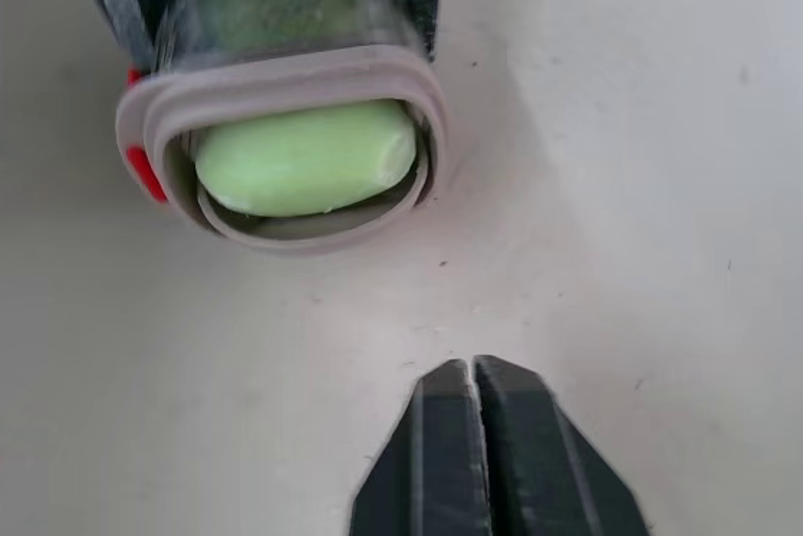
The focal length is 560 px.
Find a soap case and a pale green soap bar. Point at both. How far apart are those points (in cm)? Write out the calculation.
Soap case: pixel (164, 111), depth ≈ 10.8 cm
Pale green soap bar: pixel (323, 158), depth ≈ 10.8 cm
Offset in the image plane ≈ 3.2 cm
Depth offset = 10.8 − 10.8 = 0.0 cm
Straight-line distance = √(offset in the image plane² + depth offset²) = √(3.2² + 0.0²) = 3.2 cm
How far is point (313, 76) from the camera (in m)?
0.105
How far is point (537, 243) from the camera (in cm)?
16.2
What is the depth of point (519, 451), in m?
0.067
